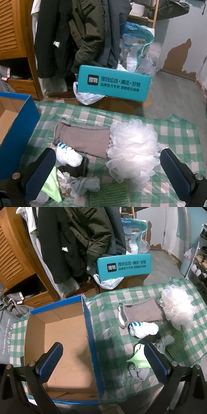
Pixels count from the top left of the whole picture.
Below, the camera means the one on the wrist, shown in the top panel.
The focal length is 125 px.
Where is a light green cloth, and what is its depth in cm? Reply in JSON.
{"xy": [51, 186], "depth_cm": 25.0}
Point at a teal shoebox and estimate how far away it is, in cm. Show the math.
Pixel: (113, 83)
Endpoints: (77, 77), (149, 89)
Apparent size = √((149 − 77)² + (89 − 77)²) = 73 px
True size ≈ 34.7 cm
Distance = focal length × true size ÷ apparent size = 125 × 34.7 ÷ 73 = 59.4 cm
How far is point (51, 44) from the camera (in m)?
0.532
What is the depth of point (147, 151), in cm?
27.2
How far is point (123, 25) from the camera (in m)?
0.462
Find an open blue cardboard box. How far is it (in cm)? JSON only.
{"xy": [18, 125], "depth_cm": 29.8}
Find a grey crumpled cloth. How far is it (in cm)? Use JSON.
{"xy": [85, 184], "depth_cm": 26.8}
